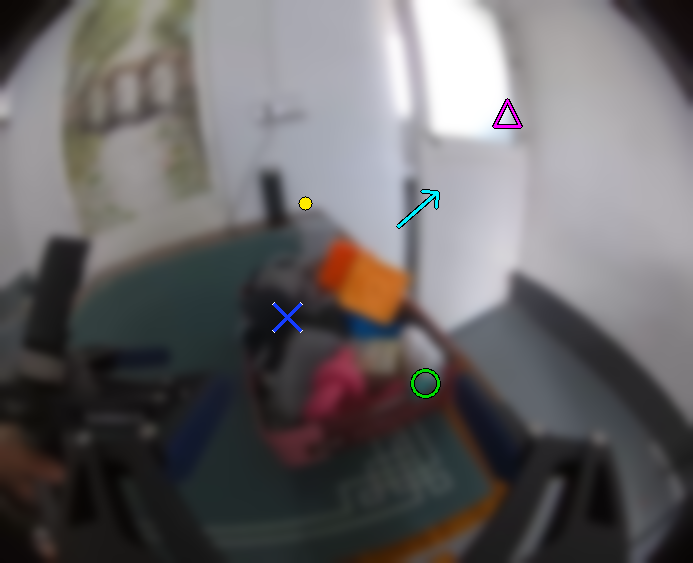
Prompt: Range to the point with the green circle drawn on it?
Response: 19.0 cm.

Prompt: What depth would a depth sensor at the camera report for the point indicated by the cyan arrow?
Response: 95.4 cm from the camera.

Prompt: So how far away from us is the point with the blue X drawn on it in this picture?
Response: 23.5 cm.

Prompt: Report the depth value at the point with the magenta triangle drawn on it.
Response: About 93.1 cm.

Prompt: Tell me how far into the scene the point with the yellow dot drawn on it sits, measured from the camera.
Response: 94.3 cm.

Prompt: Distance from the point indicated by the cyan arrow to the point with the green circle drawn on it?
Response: roughly 95.6 cm

